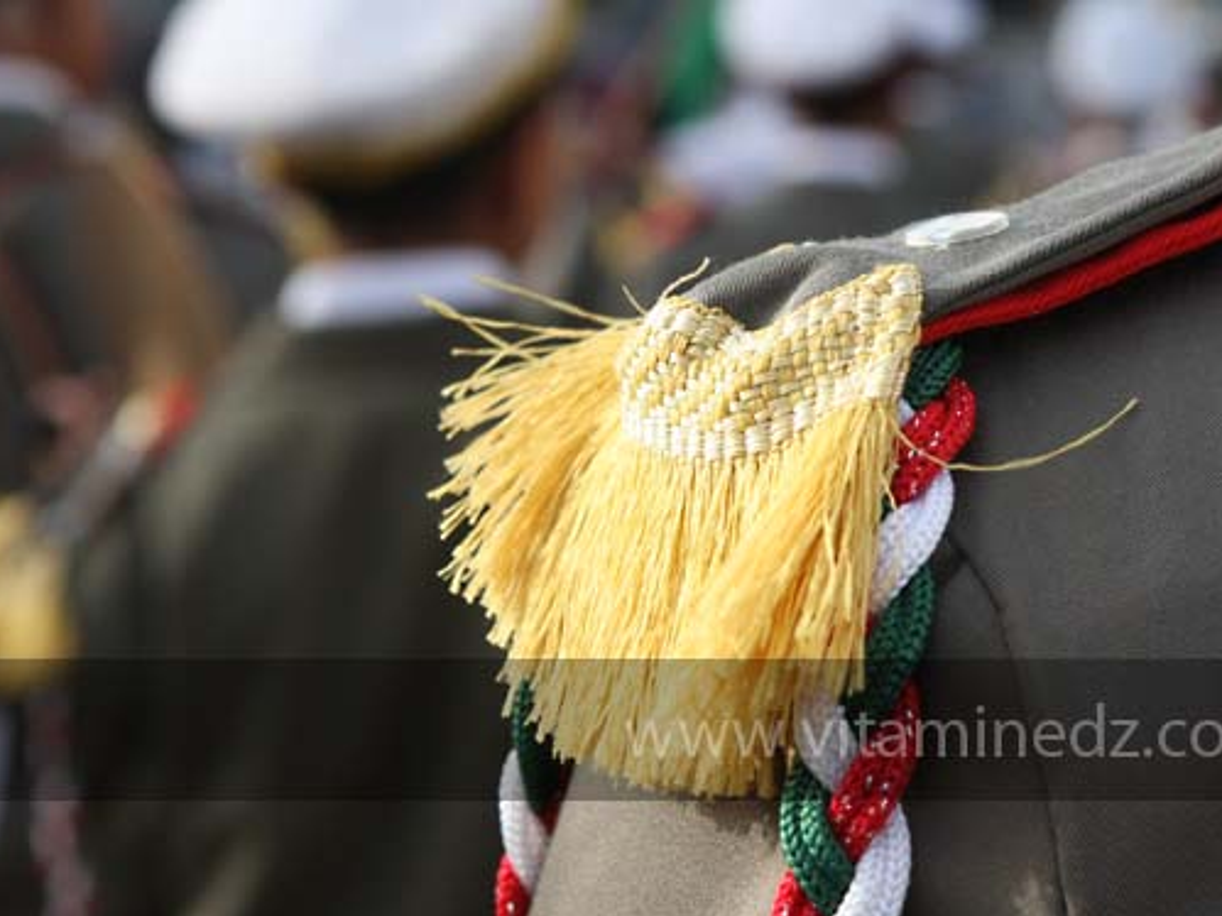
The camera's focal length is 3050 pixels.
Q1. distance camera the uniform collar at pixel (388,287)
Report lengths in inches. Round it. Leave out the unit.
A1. 58

